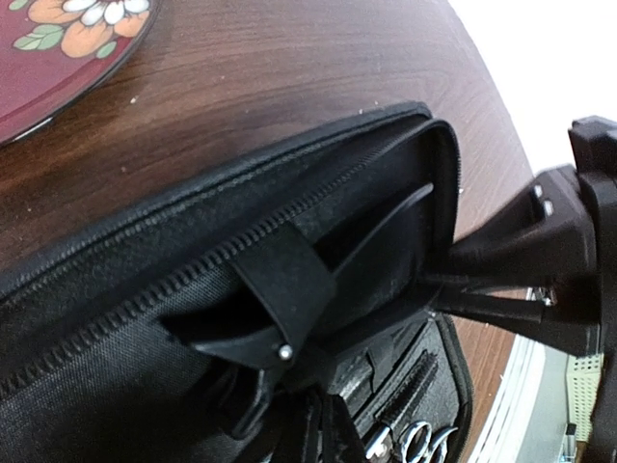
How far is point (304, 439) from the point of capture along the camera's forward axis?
6.7 cm

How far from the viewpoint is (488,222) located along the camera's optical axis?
135mm

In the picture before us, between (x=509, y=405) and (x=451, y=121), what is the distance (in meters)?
0.299

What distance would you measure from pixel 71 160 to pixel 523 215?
0.605 ft

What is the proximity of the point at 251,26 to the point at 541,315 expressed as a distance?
0.193 m

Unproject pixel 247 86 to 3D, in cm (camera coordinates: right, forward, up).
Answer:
(-3.2, 13.5, 7.1)

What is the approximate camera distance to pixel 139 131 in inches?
3.99

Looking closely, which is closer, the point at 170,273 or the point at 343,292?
the point at 170,273

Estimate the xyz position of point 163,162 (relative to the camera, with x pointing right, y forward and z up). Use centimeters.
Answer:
(-5.6, 10.6, 2.8)

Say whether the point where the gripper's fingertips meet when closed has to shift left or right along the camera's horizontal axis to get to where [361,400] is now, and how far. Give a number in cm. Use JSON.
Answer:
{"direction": "right", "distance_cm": 1.9}

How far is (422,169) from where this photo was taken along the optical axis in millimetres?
124

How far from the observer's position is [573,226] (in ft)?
0.264

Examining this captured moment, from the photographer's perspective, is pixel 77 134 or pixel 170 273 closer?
pixel 170 273

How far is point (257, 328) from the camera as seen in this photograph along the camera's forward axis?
0.068 m

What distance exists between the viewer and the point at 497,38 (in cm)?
47.0

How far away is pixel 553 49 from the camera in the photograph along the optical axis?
41.4cm

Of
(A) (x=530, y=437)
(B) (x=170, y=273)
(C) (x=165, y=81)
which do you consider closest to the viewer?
(B) (x=170, y=273)

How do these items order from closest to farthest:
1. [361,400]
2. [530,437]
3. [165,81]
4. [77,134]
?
[77,134] → [165,81] → [361,400] → [530,437]

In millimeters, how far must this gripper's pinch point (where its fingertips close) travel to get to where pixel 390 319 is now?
50

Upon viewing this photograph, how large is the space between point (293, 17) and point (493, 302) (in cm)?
19.0

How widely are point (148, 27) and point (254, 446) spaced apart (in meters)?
0.149

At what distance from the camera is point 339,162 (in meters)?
0.081

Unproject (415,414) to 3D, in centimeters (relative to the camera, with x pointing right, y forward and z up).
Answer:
(5.4, 15.4, -9.4)

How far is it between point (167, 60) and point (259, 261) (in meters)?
0.105

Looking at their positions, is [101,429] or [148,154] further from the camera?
[148,154]

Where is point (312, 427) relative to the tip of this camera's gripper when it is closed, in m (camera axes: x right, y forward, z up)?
(-0.002, -0.018, 0.005)

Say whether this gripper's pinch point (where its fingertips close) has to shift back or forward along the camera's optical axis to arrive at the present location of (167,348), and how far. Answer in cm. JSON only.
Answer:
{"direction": "back", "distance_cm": 2.4}
